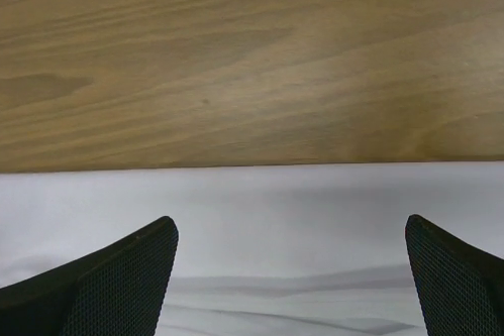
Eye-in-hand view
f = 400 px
Please estimate the fingertips' distance from the white cloth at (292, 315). (in m) Reply in plain English. -> About 0.110 metres.
